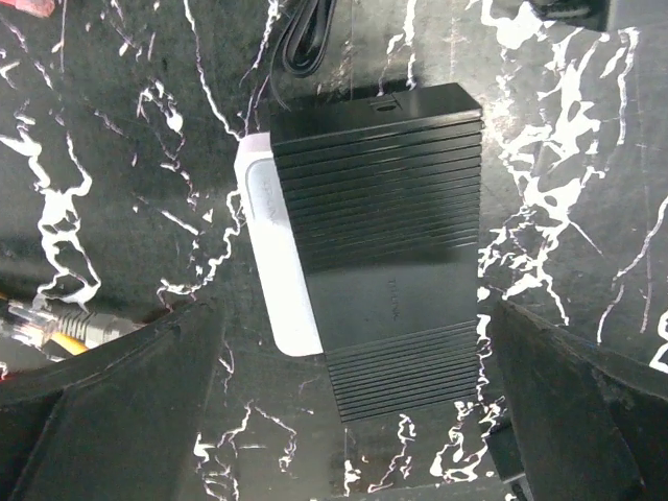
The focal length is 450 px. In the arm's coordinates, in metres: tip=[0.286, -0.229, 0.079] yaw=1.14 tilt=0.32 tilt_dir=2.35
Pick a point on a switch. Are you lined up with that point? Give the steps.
Switch: at (387, 251)
Going straight down, the gripper lands at: (350, 276)
Gap right in the image: about 0.013 m
Gap up in the image: about 0.010 m
Image right, in the arm's axes = (cos(yaw), sin(yaw)) = (cos(1.14), sin(1.14)) = (0.418, 0.909)
Image up, in the arm's axes = (-sin(yaw), cos(yaw)) = (-0.909, 0.418)
Move = gap right * image right + gap up * image up = 0.013 * (0.418, 0.909) + 0.010 * (-0.909, 0.418) = (-0.004, 0.016) m
Target = tip + move = (0.286, -0.229) + (-0.004, 0.016) = (0.282, -0.213) m
Distance to move = sqrt((-0.004)^2 + 0.016^2) = 0.016 m
Lined up (within 0.02 m)? 0.016 < 0.02, so yes
